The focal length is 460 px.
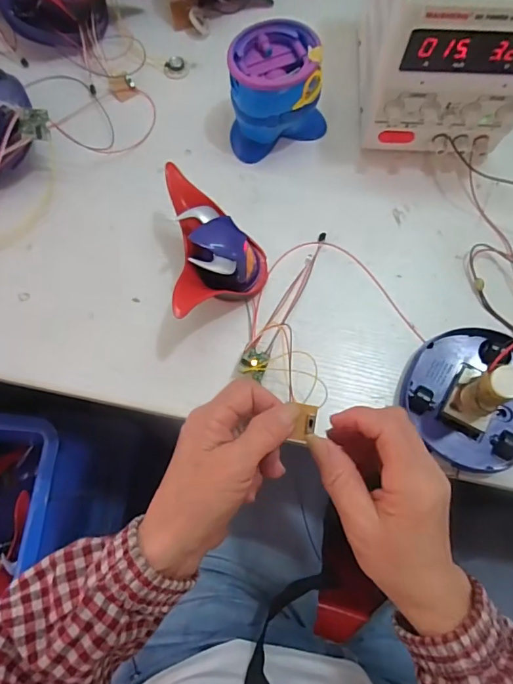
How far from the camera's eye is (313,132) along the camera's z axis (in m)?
0.463

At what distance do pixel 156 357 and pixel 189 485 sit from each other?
0.146 meters

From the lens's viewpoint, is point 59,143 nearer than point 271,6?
Yes

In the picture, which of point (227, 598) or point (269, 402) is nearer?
point (269, 402)

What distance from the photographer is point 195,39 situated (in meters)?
0.490

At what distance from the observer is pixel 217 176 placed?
44.4cm

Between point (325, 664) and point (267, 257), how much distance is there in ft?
1.167

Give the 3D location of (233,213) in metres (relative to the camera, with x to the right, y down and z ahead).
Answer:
(-0.022, -0.120, 0.432)

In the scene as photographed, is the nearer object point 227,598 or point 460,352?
point 460,352

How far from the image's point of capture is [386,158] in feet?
1.480

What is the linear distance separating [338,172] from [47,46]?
1.077 ft

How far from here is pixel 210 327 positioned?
404mm

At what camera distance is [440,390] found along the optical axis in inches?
14.74

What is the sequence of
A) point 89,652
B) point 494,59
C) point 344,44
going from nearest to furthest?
point 89,652, point 494,59, point 344,44

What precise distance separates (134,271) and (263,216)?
0.130m

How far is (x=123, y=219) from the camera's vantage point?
1.408 feet

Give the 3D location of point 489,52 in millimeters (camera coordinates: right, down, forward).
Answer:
(173, -216, 344)

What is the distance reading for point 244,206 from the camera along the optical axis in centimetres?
43.5

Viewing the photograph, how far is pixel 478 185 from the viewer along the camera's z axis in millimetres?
442

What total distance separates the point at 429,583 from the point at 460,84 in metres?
0.366

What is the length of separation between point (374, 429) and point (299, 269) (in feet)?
0.614

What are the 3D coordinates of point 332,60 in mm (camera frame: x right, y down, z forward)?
(78, -291, 476)

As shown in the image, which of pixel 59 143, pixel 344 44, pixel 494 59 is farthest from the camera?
pixel 344 44
